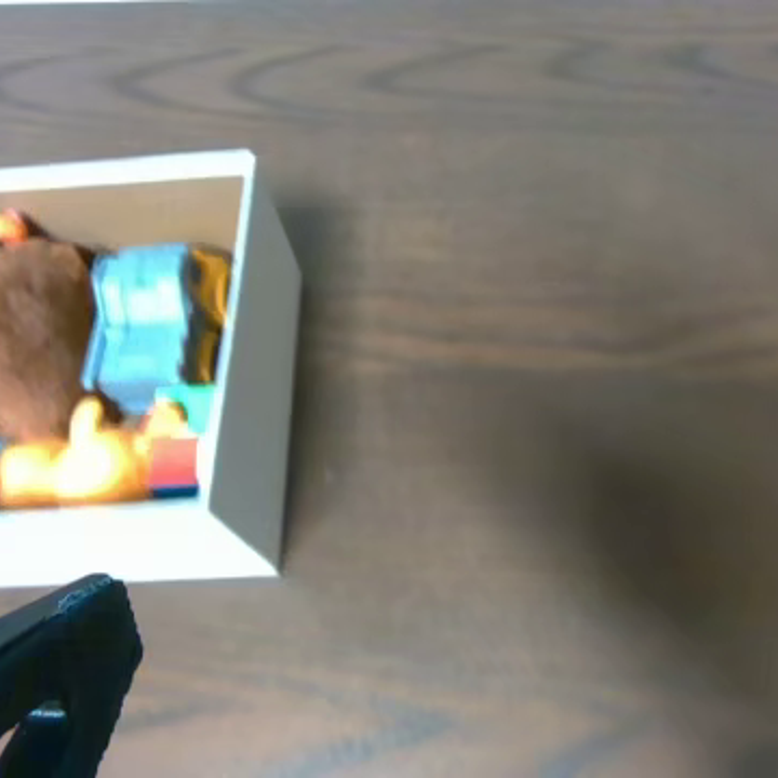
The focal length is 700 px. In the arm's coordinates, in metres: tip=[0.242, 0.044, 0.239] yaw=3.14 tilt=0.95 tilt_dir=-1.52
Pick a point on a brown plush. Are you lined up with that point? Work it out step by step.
Brown plush: pixel (1, 333)
Where the gripper would land if lowered straight down: (501, 739)
Gap right in the image ≈ -0.221 m
Gap up in the image ≈ 0.161 m
Image right, in the arm's axes = (cos(yaw), sin(yaw)) = (cos(3.14), sin(3.14)) = (-1.000, 0.002)
Image up, in the arm's axes = (-sin(yaw), cos(yaw)) = (-0.002, -1.000)
Move = gap right × image right + gap up × image up = -0.221 × (-1.000, 0.002) + 0.161 × (-0.002, -1.000) = (0.221, -0.161) m
Target = tip + move = (0.242, 0.044) + (0.221, -0.161) = (0.463, -0.117) m
Distance to move = √(0.221² + (-0.161)²) = 0.273 m
Lined up (within 0.02 m)? 0.273 ≥ 0.02, so no
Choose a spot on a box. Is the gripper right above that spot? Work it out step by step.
Box: pixel (178, 197)
Where the gripper would land if lowered straight down: (501, 739)
Gap right in the image ≈ -0.155 m
Gap up in the image ≈ 0.242 m
Image right, in the arm's axes = (cos(yaw), sin(yaw)) = (cos(3.14), sin(3.14)) = (-1.000, 0.002)
Image up, in the arm's axes = (-sin(yaw), cos(yaw)) = (-0.002, -1.000)
Move = gap right × image right + gap up × image up = -0.155 × (-1.000, 0.002) + 0.242 × (-0.002, -1.000) = (0.155, -0.242) m
Target = tip + move = (0.242, 0.044) + (0.155, -0.242) = (0.397, -0.198) m
Distance to move = √(0.155² + (-0.242)²) = 0.287 m
Lined up (within 0.02 m)? 0.287 ≥ 0.02, so no
